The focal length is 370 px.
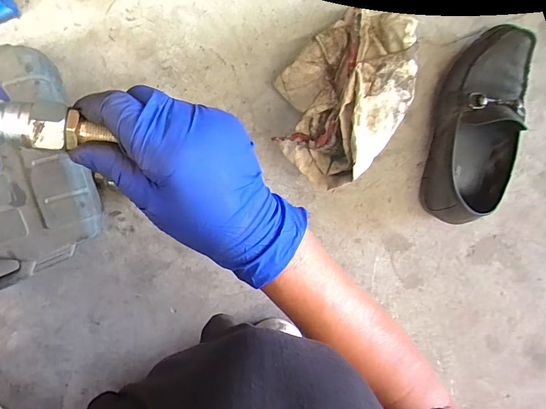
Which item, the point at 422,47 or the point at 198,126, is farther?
the point at 422,47

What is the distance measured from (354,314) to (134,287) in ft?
1.12

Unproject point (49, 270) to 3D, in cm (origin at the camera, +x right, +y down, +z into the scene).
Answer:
(-30.2, 8.9, 47.9)

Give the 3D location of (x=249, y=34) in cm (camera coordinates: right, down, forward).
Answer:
(-3.2, -22.4, 48.5)

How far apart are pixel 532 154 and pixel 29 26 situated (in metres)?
0.70

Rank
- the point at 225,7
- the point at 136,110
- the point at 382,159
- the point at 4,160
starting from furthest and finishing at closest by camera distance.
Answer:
the point at 382,159 → the point at 225,7 → the point at 4,160 → the point at 136,110

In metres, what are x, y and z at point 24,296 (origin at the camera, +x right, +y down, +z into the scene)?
(-0.337, 0.125, 0.478)

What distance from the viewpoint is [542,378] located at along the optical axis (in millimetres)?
599

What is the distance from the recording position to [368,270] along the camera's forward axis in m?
0.55

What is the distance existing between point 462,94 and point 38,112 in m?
0.49

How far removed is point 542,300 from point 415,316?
20.0 cm

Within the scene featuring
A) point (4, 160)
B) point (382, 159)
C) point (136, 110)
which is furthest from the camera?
point (382, 159)

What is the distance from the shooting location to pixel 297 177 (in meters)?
0.52

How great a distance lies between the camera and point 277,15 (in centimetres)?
48.7

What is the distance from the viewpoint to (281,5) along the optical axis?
0.49 metres

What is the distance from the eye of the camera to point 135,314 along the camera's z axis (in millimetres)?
505

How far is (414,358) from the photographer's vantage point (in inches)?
11.47

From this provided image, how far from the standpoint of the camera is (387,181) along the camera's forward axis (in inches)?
21.13

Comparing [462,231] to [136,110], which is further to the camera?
[462,231]

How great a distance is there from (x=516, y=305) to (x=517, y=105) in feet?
0.96

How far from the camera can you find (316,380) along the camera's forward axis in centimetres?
15.8

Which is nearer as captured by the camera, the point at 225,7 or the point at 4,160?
the point at 4,160

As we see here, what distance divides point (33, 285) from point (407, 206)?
1.739 feet
